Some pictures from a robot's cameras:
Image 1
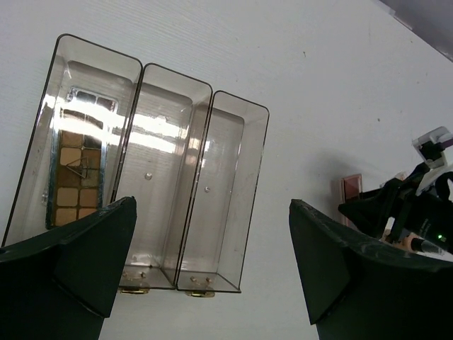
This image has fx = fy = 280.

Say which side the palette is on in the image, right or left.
Left.
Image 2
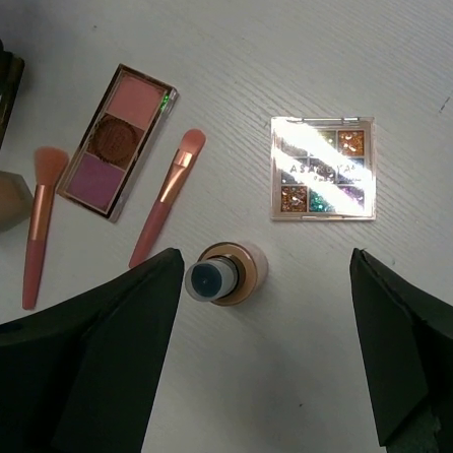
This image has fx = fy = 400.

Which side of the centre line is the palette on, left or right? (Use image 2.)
Right.
